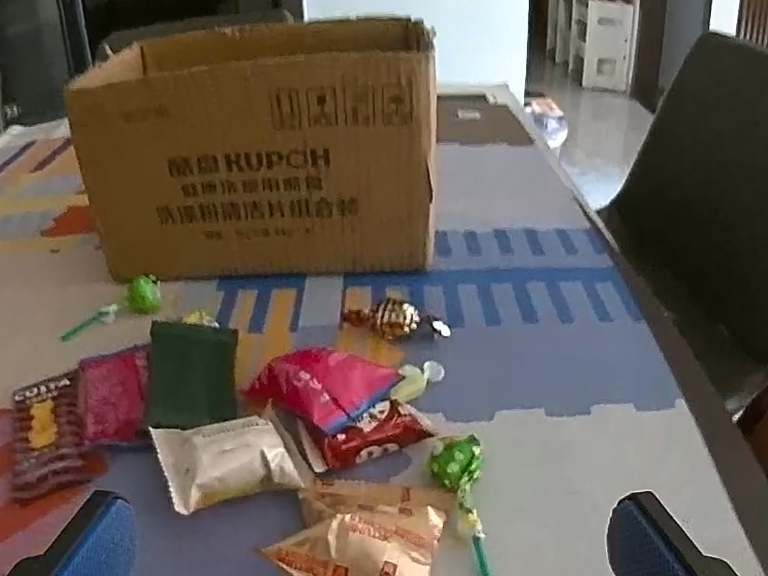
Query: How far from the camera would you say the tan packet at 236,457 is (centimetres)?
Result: Close to 23.8 cm.
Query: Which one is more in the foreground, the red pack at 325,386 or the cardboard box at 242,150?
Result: The red pack is in front.
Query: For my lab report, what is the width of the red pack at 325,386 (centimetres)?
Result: Around 5.4 cm, I'd say.
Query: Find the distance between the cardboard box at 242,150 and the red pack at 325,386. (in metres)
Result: I'd say 0.158 m.
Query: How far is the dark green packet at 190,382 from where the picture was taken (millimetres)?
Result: About 292 mm.
